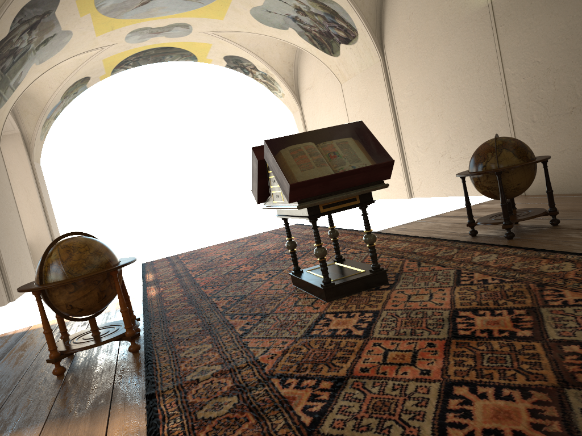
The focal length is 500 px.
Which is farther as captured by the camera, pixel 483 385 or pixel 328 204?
pixel 328 204

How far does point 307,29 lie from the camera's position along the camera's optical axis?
1643cm

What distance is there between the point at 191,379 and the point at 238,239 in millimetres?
10140

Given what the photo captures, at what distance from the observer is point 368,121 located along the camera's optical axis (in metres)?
16.5

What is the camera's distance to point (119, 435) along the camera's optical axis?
11.8ft

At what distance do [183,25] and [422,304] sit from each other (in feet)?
52.5

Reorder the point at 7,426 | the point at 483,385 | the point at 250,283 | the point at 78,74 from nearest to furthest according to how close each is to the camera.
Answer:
the point at 483,385
the point at 7,426
the point at 250,283
the point at 78,74

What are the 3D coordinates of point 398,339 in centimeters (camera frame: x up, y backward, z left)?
(-92, -413, -88)

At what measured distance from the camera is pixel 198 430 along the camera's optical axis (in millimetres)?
3334

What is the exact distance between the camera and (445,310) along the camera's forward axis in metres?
4.57

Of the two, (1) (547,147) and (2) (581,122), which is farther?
(1) (547,147)

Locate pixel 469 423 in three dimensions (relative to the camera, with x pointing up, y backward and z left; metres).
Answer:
(-1.05, -2.69, -0.95)

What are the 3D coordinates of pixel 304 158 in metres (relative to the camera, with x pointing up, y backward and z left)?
(0.76, -5.54, -0.15)

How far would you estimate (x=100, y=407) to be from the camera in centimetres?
417

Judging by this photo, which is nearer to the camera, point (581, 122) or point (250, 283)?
point (250, 283)

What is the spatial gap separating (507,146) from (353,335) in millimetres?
4025

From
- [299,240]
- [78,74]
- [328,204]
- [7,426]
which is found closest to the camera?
[7,426]

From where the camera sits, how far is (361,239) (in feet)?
31.1

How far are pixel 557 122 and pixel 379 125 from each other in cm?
694

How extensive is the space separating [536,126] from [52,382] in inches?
370

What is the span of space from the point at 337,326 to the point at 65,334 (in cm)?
339

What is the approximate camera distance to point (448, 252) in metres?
6.81

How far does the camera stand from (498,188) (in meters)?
7.01
